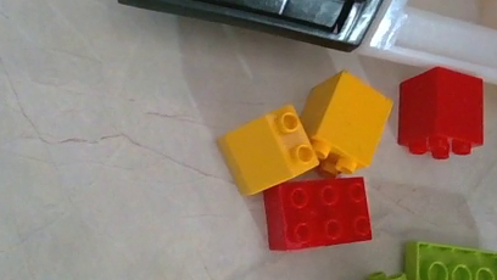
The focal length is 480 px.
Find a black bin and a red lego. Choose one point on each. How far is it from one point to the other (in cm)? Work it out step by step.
Black bin: at (323, 1), depth ~ 22.6 cm
Red lego: at (323, 212), depth ~ 22.9 cm
Difference in the image plane ~ 10.0 cm
Depth difference = 22.9 - 22.6 = 0.3 cm
Distance = sqrt(difference in the image plane**2 + depth difference**2) = sqrt(10.0**2 + 0.3**2) = 10.0 cm
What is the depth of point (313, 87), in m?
0.26
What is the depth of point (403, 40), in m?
0.24
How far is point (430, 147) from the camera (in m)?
0.26
